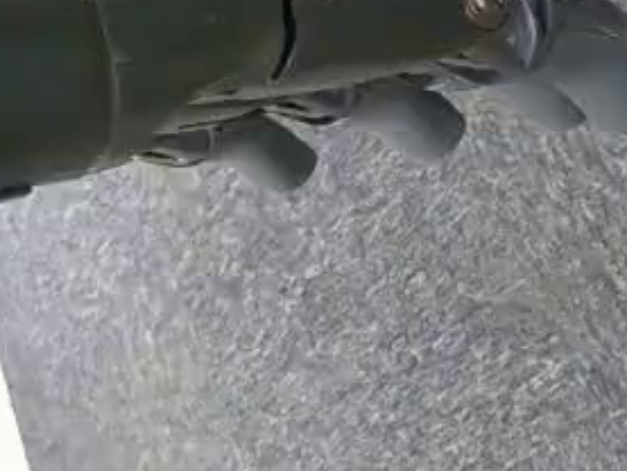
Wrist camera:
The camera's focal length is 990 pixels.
depth check: the point at (329, 148) beyond the point at (621, 236)?
Answer:
yep
The point at (435, 381) vs the point at (116, 100), which is nearer the lens?
Answer:
Closer: the point at (116, 100)
How long would a straight line from the point at (116, 100) to the point at (621, 236) be? A rough figure will do.
Answer:
I get 55 centimetres.
The point at (336, 193) or the point at (102, 121), which one's closer?
Answer:
The point at (102, 121), by the look of it.
Tell me the distance between the camera and the point at (331, 170). A rough figure will do.
Answer:
The camera is 102 centimetres from the point at (331, 170).
Calculate the distance from the point at (329, 148) to the point at (336, 193). A rough figure will do.
Answer:
Straight line: 5 centimetres.
Between the point at (102, 121) and the point at (331, 170), how far is it? A rough figure will do.
Answer:
About 75 centimetres apart.
